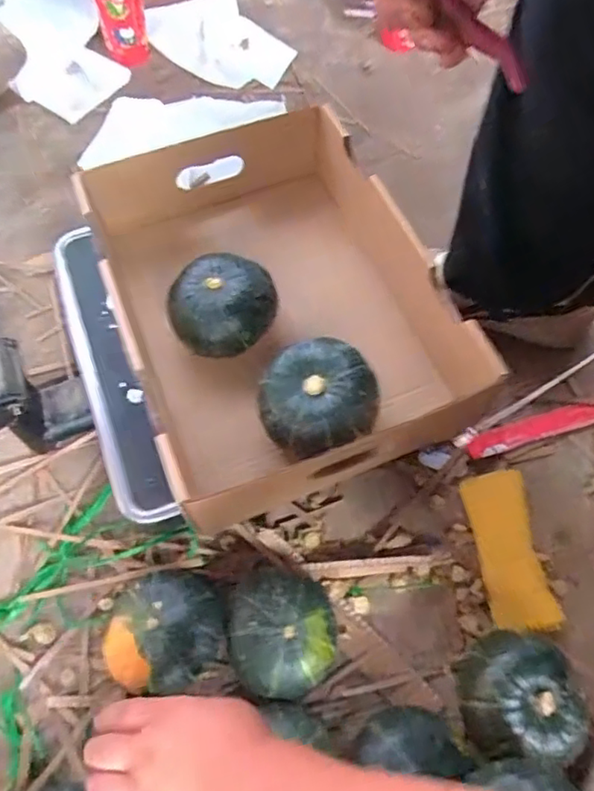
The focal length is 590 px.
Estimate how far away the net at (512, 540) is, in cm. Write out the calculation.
Edge pixels: (484, 474), (532, 631)
Actual size ≈ 15.3 cm
Apparent size = √((532 - 484)² + (631 - 474)²) = 164 px
Depth = focal length · actual size / apparent size = 590 · 15.3 / 164 = 55.0 cm
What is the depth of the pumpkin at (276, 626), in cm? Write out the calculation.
Edge pixels: (279, 567), (279, 701)
Actual size ≈ 11.2 cm
Apparent size = 701 - 567 = 134 px
Depth = focal length · actual size / apparent size = 590 · 11.2 / 134 = 49.3 cm
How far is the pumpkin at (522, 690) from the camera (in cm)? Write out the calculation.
Edge pixels: (522, 632), (522, 757)
Actual size ≈ 9.9 cm
Apparent size = 757 - 632 = 125 px
Depth = focal length · actual size / apparent size = 590 · 9.9 / 125 = 46.7 cm
